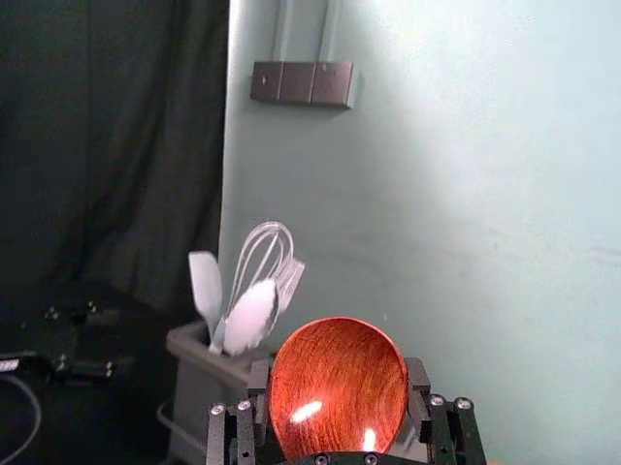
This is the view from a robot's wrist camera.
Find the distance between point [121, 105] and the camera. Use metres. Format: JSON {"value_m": 0.807}
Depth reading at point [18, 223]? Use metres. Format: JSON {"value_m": 0.713}
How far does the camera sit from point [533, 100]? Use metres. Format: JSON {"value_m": 0.670}
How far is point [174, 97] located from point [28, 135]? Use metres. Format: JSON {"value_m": 0.314}
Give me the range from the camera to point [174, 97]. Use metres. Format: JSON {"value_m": 0.894}
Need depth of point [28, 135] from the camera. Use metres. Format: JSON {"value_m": 0.691}
